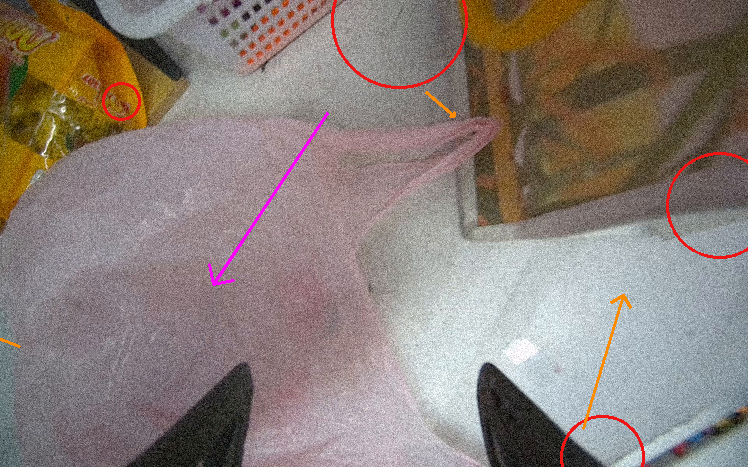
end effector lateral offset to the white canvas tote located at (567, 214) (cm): right by 10
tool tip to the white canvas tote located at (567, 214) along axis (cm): 5
